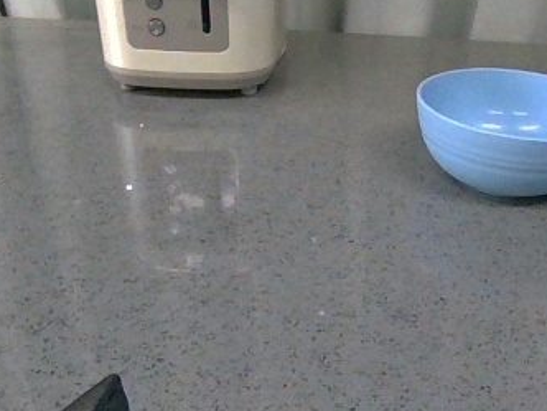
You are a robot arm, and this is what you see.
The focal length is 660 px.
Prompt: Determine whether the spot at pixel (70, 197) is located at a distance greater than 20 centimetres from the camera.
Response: Yes

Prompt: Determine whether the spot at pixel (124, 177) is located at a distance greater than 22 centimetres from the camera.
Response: Yes

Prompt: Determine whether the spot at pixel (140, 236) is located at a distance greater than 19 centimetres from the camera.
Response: Yes

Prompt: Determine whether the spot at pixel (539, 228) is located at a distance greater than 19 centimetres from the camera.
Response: Yes

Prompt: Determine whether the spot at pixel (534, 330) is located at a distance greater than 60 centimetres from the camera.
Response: No

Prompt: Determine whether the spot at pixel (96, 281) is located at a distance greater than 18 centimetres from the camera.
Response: Yes

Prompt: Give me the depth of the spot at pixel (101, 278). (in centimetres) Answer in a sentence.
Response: Along the camera's viewing axis, the spot at pixel (101, 278) is 35.0 centimetres out.

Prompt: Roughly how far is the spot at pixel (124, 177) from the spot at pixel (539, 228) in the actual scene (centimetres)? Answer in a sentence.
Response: Measured in 3D, the distance from the spot at pixel (124, 177) to the spot at pixel (539, 228) is 27.4 centimetres.

